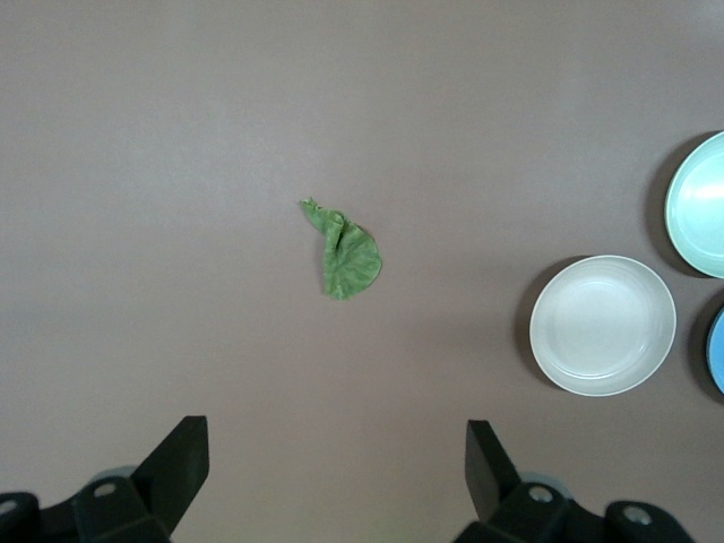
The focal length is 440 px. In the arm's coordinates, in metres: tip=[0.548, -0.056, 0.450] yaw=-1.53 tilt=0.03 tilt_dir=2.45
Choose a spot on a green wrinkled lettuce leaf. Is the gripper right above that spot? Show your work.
Green wrinkled lettuce leaf: pixel (351, 263)
Where the gripper would land: (365, 284)
Gap right in the picture ≈ -0.020 m
Gap up in the picture ≈ 0.031 m
Picture right, in the arm's axes = (cos(yaw), sin(yaw)) = (cos(-1.53), sin(-1.53)) = (0.041, -0.999)
Picture up, in the arm's axes = (-sin(yaw), cos(yaw)) = (0.999, 0.041)
Move = gap right × picture right + gap up × picture up = -0.020 × (0.041, -0.999) + 0.031 × (0.999, 0.041) = (0.030, 0.021) m
Target = tip + move = (0.548, -0.056) + (0.030, 0.021) = (0.578, -0.035) m
Length of the move = √(0.030² + 0.021²) = 0.037 m
Lined up (within 0.02 m)? 0.037 ≥ 0.02, so no
